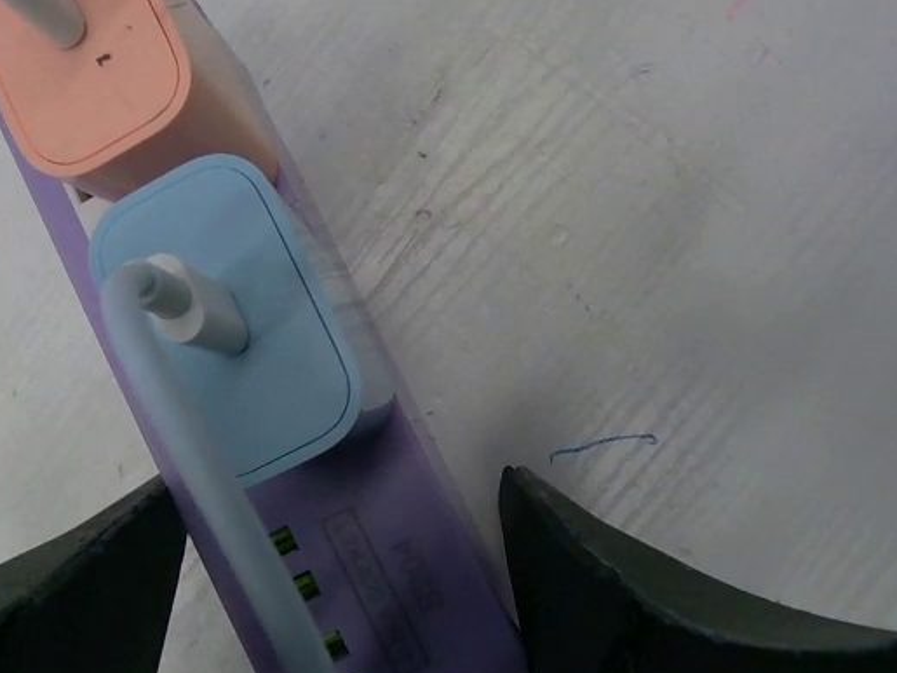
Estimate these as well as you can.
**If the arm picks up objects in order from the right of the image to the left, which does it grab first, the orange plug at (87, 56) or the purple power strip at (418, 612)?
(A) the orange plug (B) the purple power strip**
B

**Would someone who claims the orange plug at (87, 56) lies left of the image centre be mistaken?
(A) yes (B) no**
B

